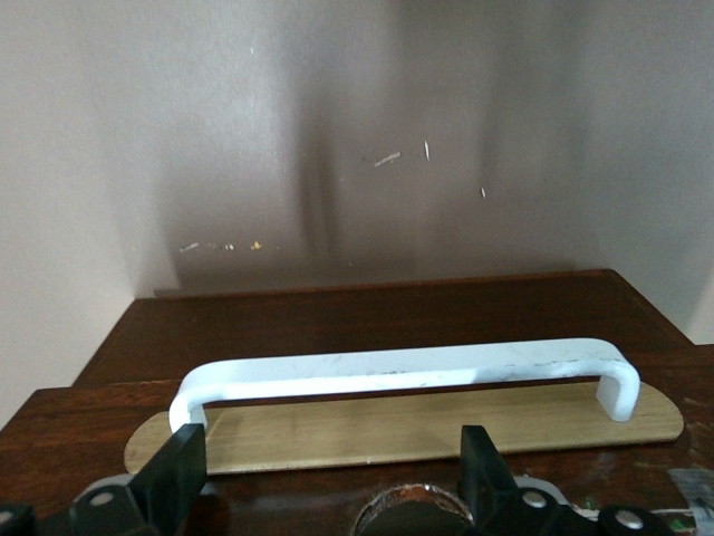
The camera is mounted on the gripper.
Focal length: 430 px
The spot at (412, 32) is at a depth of 23.0 cm.
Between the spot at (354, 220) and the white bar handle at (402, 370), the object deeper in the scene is the spot at (354, 220).
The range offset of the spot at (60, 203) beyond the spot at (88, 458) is 8.1 cm.
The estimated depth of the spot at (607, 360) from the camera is 16.3 cm.
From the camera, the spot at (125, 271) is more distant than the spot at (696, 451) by 12.5 cm.
